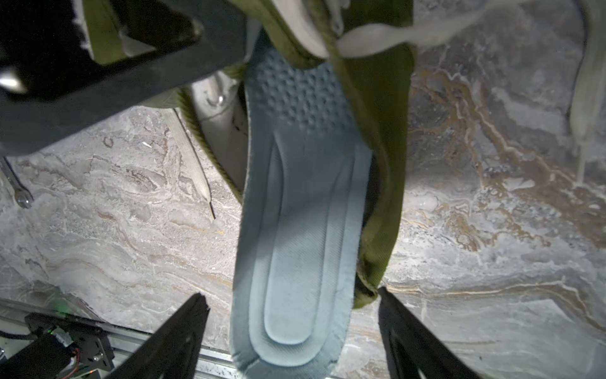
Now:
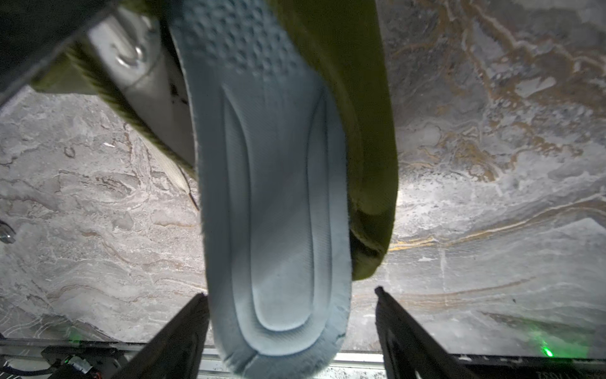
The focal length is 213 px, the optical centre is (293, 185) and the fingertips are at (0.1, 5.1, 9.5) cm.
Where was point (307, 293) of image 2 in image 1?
[310, 316]
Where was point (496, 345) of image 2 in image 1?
out of view
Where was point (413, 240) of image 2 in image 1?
[400, 286]
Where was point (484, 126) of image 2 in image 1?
[474, 205]
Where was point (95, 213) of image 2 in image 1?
[116, 199]
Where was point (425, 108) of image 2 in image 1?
[428, 179]
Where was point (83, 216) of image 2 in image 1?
[104, 199]
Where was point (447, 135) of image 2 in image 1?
[442, 205]
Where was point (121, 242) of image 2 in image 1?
[134, 230]
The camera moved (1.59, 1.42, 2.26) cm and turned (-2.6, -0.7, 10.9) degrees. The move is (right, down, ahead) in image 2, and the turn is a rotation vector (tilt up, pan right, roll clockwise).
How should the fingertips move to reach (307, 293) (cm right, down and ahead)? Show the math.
In image 1: (310, 316)
Lens distortion: small
Corrected for the turn = (310, 316) rotated by (2.6, 0.7, -10.9) degrees = (335, 298)
Shift in x = 335 - 307 = 28 px
Pixels from centre = 335 - 293 = 42 px
Depth = (focal length × move right - pixels from centre × move ahead) / shift = (213 × 1.59 - 42 × 2.26) / 28 = (338.67 - 94.92) / 28 = 243.75 / 28 = 8.7 cm
Right of the camera ≈ 0.6 cm
Down from the camera ≈ 4.1 cm
Offset = (right, down, depth) - fingertips = (0.6, 4.1, 8.7) - (0.1, 5.1, 9.5) = (0.5, -1.0, -0.8) cm
Would closing now pinch that exact spot? maybe
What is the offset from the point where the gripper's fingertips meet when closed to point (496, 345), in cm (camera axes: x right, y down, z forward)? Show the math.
In image 1: out of view, so can't triangulate
Estimated depth ≈ 17.2 cm
Right of the camera ≈ 16.4 cm
Down from the camera ≈ 12.1 cm
Offset = (right, down, depth) - fingertips = (16.4, 12.1, 17.2) - (0.1, 5.1, 9.5) = (16.3, 7.0, 7.7) cm
Would closing now pinch that exact spot? no
